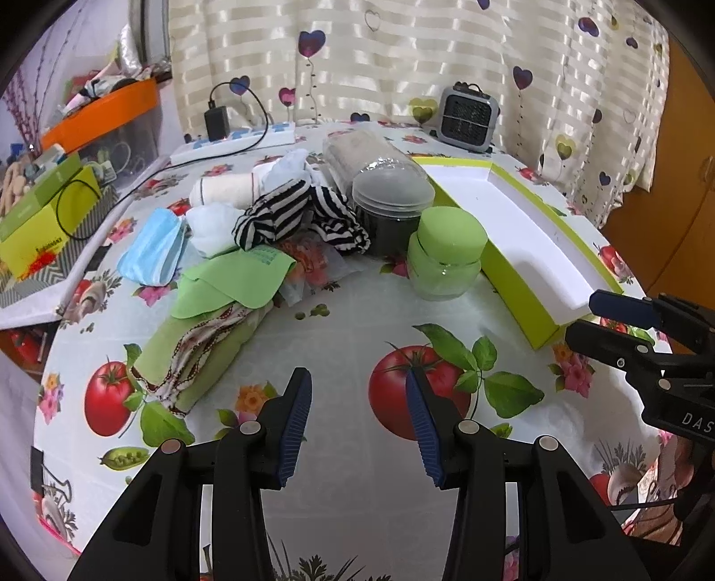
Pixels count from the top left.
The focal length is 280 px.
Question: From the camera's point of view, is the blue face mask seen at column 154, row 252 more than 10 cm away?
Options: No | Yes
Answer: Yes

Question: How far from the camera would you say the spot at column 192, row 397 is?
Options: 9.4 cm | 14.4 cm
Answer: 14.4 cm

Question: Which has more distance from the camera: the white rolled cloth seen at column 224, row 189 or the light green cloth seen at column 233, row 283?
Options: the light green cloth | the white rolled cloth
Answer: the white rolled cloth

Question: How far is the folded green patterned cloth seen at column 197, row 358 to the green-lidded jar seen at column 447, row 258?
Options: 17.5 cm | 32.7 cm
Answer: 17.5 cm

